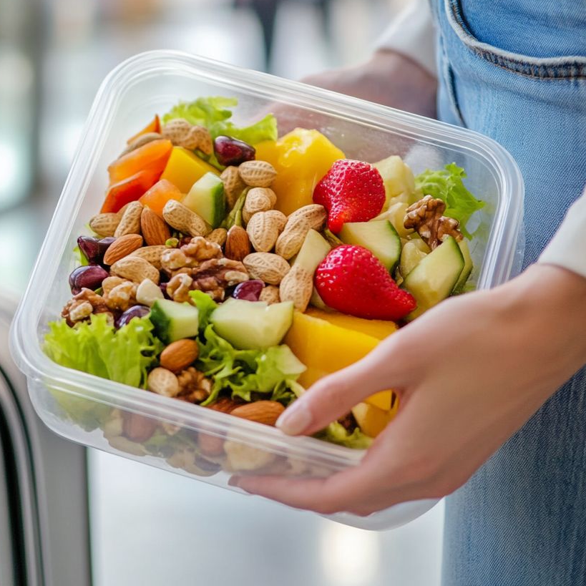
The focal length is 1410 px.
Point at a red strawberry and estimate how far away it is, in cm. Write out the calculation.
Pixel: (360, 285)
Opposite edges: (320, 263), (408, 312)
Size in the image = √((408 - 320)² + (312 - 263)²) = 101 px
True size ≈ 4.4 cm
Depth = focal length · true size / size in the image = 1410 · 4.4 / 101 = 61.4 cm
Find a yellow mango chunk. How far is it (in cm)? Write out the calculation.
Pixel: (330, 350)
Opposite edges: (292, 326), (391, 392)
Size in the image = √((391 - 292)² + (392 - 326)²) = 119 px
True size ≈ 5.1 cm
Depth = focal length · true size / size in the image = 1410 · 5.1 / 119 = 60.4 cm
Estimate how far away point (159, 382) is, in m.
0.594
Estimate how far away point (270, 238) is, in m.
0.644
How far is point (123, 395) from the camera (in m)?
0.589
